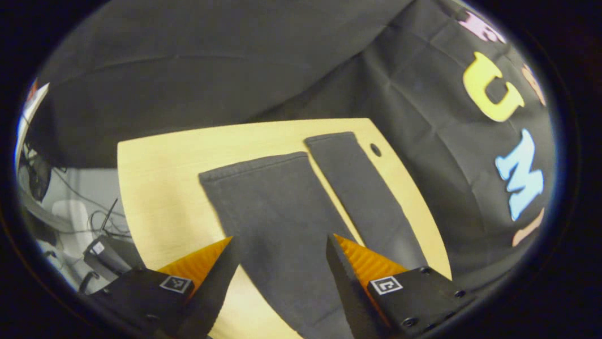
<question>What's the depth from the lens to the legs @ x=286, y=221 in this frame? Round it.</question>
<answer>Roughly 31 centimeters.</answer>
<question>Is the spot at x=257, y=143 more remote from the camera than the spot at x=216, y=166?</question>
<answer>yes</answer>
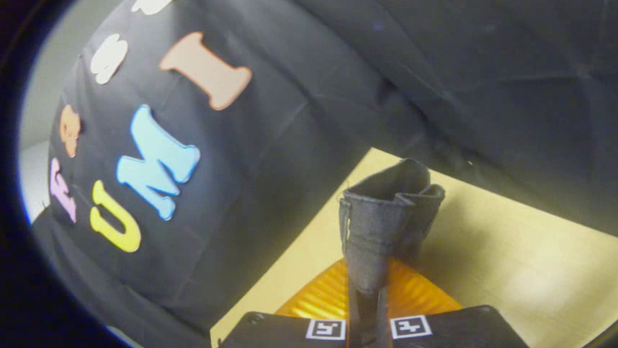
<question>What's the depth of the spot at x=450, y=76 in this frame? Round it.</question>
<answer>Roughly 43 centimeters.</answer>
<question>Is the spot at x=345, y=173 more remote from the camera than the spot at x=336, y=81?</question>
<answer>yes</answer>
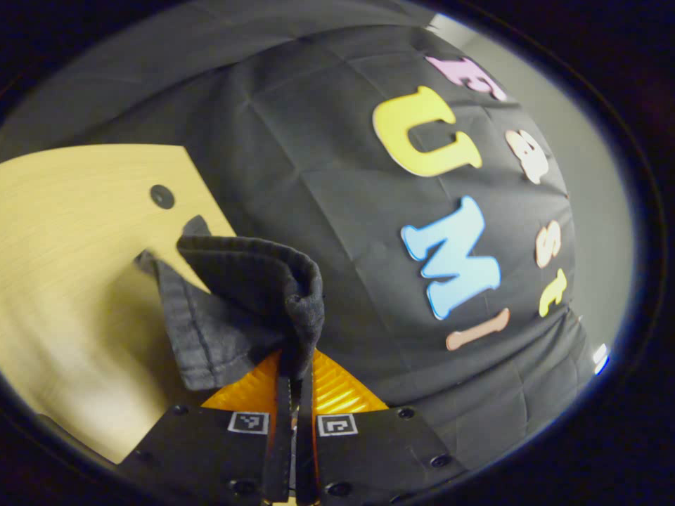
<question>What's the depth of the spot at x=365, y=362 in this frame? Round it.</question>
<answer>Roughly 84 centimeters.</answer>
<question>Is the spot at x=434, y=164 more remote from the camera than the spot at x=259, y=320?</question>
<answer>yes</answer>
